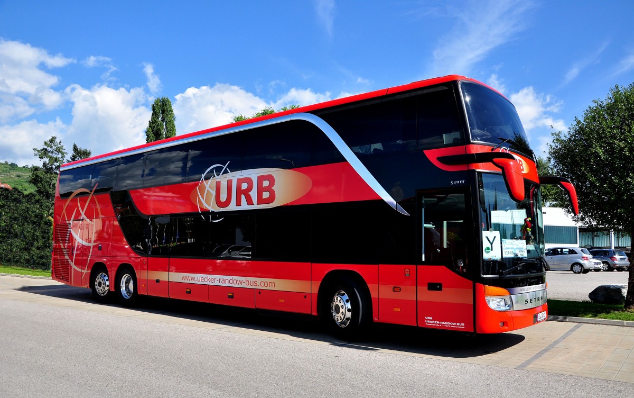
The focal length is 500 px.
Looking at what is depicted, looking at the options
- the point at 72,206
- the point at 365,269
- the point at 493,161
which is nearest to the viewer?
the point at 493,161

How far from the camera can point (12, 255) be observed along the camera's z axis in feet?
121

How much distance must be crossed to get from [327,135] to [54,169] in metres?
35.4

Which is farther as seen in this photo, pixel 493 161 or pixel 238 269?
pixel 238 269

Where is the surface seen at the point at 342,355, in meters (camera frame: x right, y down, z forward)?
(0.40, 2.49, 8.00)

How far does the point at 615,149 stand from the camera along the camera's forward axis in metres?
11.7

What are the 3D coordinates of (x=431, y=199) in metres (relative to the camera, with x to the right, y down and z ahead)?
(1.91, 0.01, 8.34)

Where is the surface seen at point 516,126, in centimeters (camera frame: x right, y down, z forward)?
(368, -134, 925)

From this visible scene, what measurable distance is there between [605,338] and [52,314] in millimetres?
12353

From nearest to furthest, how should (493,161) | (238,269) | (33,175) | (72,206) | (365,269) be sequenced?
1. (493,161)
2. (365,269)
3. (238,269)
4. (72,206)
5. (33,175)

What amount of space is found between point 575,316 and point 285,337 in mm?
6826

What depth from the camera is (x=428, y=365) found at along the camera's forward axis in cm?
726

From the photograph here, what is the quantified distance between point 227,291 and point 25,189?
46600mm

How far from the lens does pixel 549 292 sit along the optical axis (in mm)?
18500

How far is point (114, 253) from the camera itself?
15.2 m

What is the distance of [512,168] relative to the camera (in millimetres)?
7254

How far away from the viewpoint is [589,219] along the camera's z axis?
13.1m

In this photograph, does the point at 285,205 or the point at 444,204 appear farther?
the point at 285,205

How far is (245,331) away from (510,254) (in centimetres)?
559

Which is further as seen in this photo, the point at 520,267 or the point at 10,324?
the point at 10,324

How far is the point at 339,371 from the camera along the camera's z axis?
22.5 ft

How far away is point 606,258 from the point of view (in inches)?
1346

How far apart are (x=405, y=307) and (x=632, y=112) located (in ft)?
26.0
